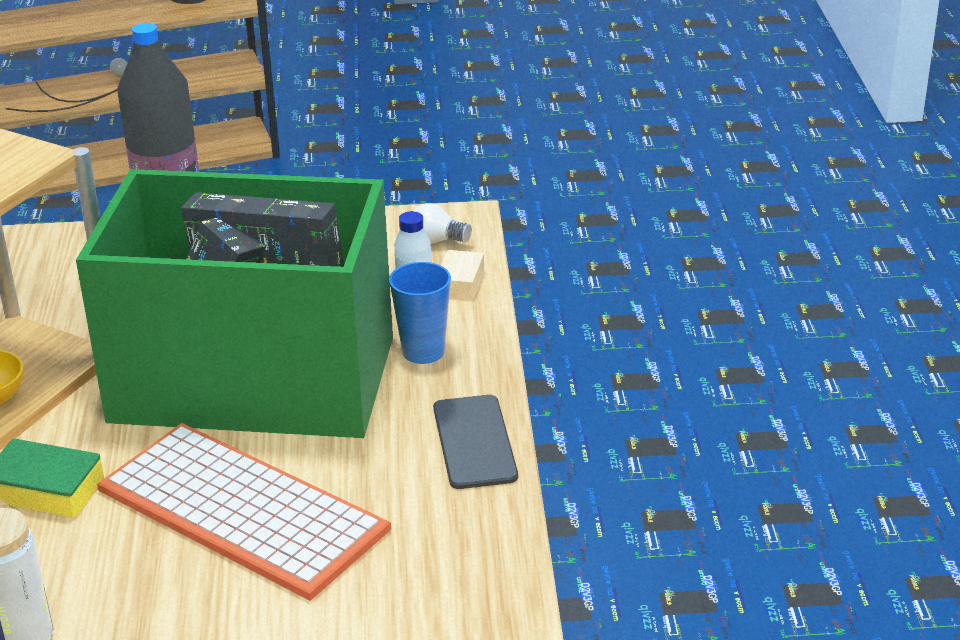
camera to the bulb at pixel (442, 225) distance pls
(Unit: cm)
=> That's 220 cm.
camera to the keyboard at pixel (246, 510) distance pls
(Unit: cm)
=> That's 177 cm.
camera to the sponge at pixel (48, 477) distance pls
(Unit: cm)
=> That's 179 cm.
camera to the cup at pixel (421, 309) distance pls
(Unit: cm)
=> That's 195 cm.
camera to the spot at (128, 343) distance pls
(Unit: cm)
=> That's 186 cm.
camera to the spot at (239, 381) distance pls
(Unit: cm)
=> That's 187 cm.
Depth reading at the spot at (301, 260), in cm?
=> That's 185 cm.
Range to the spot at (206, 263), in cm?
=> Depth: 179 cm.
